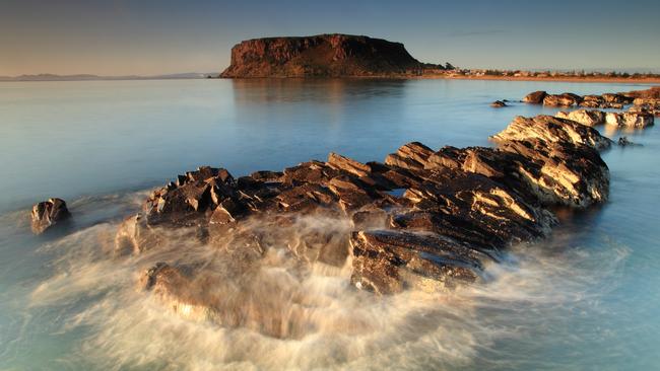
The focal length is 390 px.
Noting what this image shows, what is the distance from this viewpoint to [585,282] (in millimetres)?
10188

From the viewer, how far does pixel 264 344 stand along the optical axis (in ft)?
26.9

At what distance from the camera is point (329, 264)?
1072 centimetres

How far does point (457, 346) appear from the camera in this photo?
318 inches

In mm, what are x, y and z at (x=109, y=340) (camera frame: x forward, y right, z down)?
(8555, -4796, 3362)

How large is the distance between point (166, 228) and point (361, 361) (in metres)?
8.12

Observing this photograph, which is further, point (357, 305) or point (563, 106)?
point (563, 106)

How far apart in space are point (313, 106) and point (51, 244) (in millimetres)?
45322

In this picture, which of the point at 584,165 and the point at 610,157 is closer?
the point at 584,165

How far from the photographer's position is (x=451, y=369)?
296 inches

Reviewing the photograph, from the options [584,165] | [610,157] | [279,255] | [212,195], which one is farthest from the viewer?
[610,157]

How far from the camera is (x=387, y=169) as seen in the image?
1767cm

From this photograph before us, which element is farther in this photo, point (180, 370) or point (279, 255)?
point (279, 255)

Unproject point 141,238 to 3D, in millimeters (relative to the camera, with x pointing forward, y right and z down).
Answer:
(12383, -5920, 1676)

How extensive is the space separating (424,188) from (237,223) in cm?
670

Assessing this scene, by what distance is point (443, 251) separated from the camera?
10.3 metres

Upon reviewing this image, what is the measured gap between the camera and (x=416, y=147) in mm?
19750

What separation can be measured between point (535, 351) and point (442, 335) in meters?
1.85

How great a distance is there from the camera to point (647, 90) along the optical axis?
194ft

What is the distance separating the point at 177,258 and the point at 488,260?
28.4 feet

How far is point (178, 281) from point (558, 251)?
35.3 ft

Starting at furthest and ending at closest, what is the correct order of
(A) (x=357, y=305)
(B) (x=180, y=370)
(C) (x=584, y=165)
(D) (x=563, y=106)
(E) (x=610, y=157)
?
(D) (x=563, y=106), (E) (x=610, y=157), (C) (x=584, y=165), (A) (x=357, y=305), (B) (x=180, y=370)

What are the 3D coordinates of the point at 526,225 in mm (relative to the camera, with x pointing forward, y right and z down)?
(12391, 6180, 1261)
